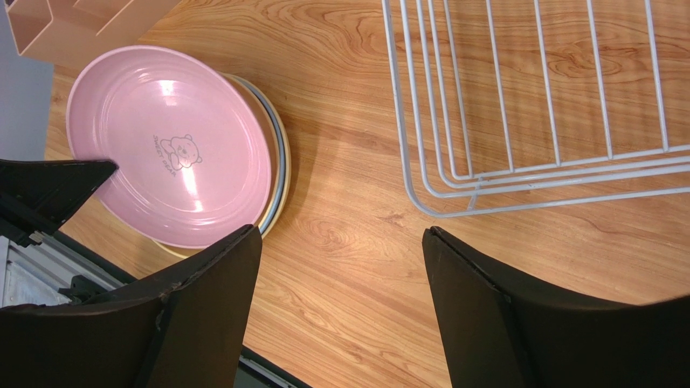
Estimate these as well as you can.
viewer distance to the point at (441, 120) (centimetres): 30
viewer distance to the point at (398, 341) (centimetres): 33
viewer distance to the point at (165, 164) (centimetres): 36
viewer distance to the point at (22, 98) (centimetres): 59
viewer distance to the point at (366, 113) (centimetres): 33
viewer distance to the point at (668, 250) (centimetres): 24
